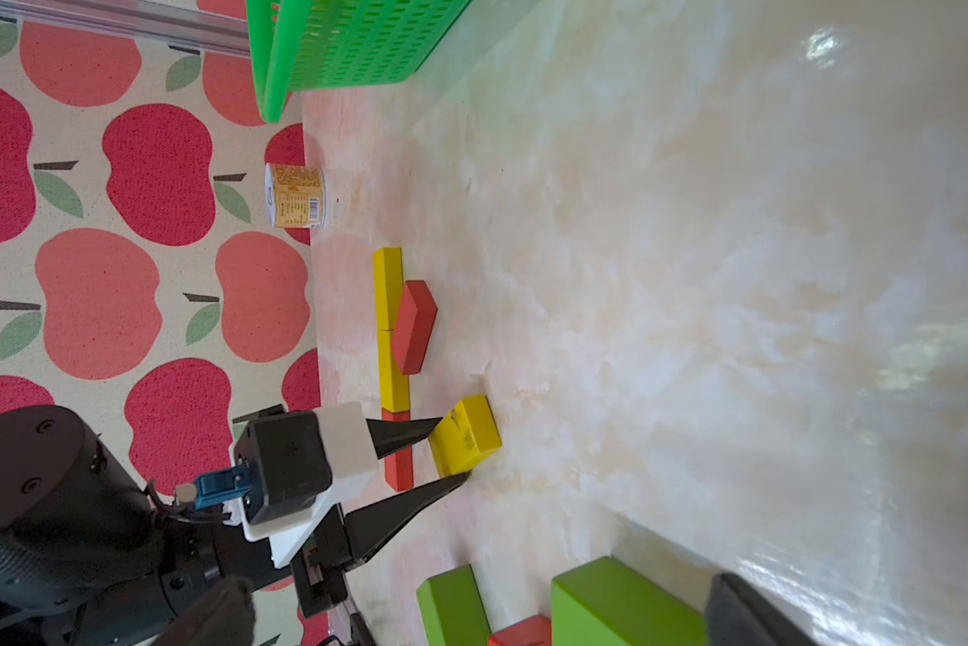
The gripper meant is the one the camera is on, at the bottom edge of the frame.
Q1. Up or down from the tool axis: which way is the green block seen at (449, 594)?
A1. down

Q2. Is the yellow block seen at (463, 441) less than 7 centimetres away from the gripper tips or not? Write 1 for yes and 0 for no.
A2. 0

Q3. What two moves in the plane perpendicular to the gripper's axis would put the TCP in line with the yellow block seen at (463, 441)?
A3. left by 0.7 centimetres, then down by 8.1 centimetres

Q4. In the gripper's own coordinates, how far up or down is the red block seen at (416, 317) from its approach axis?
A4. down by 4.4 centimetres

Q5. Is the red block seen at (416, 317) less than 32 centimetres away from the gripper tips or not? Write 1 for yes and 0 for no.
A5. 1

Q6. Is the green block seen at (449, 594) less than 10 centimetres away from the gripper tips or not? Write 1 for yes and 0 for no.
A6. 0

